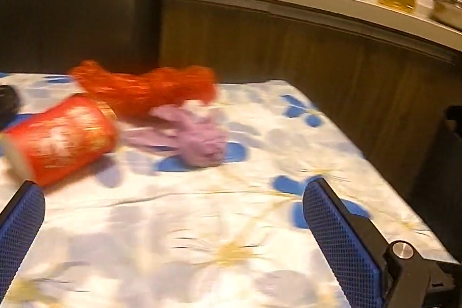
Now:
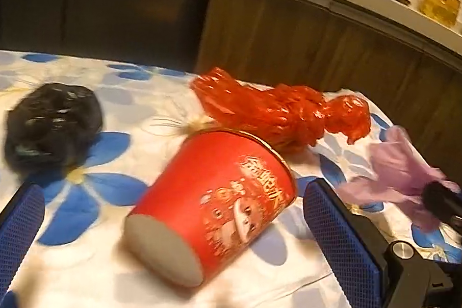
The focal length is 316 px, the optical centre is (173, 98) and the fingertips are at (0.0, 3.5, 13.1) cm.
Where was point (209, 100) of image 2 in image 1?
[84, 83]
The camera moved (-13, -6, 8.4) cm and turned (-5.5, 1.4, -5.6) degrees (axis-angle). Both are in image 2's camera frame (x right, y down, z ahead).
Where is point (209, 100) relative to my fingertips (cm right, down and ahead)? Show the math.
Same point in image 1: (84, 83)
Lens distortion: small
Without the rotation = (84, 83) rotated by (5.5, -1.4, 5.6) degrees = (78, 43)
Parallax in x = 78 - 209 = -131 px
Pixels from centre = 78 - 173 = -95 px
Depth = (focal length * move right - pixels from centre * move ahead) / parallax = (316 * (-13) - (-95) * 8.4) / (-131) = (-4108 - (-798)) / (-131) = -3310 / (-131) = 25.3 cm
Right of the camera = (x - centre x) * depth / focal length = (209 - 173) * 25.3 / 316 = 2.9 cm
Down from the camera = (y - centre y) * depth / focal length = (100 - 98) * 25.3 / 316 = 0.2 cm
From the fingertips = (right, down, depth) - fingertips = (2.9, 0.2, 25.3) - (0.0, 3.5, 13.1) = (2.9, -3.3, 12.2) cm
Would the fingertips close on that exact spot? no
